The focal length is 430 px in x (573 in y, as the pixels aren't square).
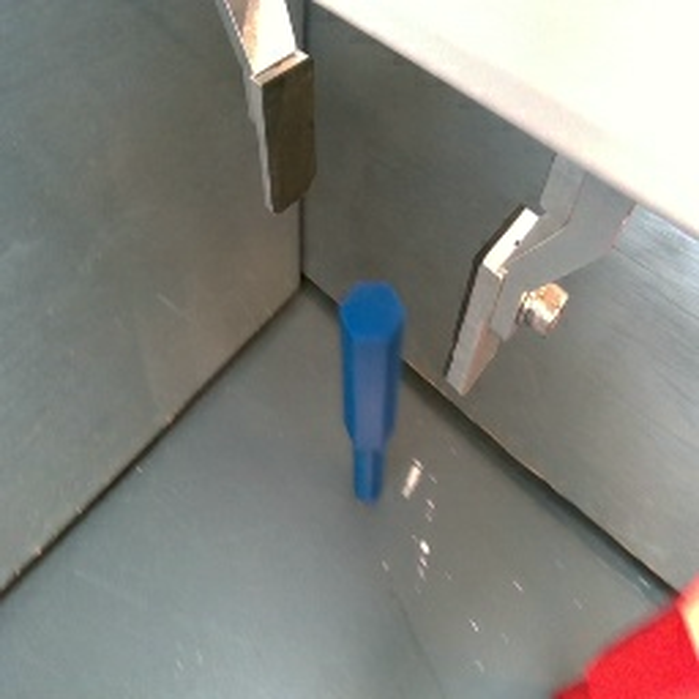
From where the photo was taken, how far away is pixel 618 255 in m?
0.198

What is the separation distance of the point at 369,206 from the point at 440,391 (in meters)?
0.095

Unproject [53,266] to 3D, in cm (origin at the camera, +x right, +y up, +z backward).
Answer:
(-14.3, 3.2, -21.0)

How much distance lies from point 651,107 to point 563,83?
0.041 ft

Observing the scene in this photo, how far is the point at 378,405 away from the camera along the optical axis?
16.1 cm

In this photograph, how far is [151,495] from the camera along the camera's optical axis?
22.6cm

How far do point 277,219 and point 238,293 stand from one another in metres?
0.045

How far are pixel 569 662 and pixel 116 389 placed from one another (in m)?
0.237

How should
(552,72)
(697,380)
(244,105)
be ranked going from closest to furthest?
(552,72) → (697,380) → (244,105)

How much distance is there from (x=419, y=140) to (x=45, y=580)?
0.261m

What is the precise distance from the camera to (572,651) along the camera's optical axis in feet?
0.605

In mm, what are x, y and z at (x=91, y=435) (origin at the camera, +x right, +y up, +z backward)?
(-128, -32, -218)

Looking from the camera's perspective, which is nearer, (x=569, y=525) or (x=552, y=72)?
(x=552, y=72)

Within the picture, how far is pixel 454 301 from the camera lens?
0.778 feet

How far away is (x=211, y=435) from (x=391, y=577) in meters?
0.115

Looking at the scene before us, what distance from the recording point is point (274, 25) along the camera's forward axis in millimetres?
135

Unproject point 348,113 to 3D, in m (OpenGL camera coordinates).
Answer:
(0.004, 0.113, -0.268)

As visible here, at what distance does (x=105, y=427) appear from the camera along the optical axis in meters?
0.221

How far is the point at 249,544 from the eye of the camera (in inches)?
8.35

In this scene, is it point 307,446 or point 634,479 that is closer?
point 634,479

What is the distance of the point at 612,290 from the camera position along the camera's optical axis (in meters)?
0.199

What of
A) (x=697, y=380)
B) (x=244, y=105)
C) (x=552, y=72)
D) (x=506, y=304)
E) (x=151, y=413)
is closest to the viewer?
(x=552, y=72)

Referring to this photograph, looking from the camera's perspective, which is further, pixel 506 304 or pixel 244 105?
pixel 244 105
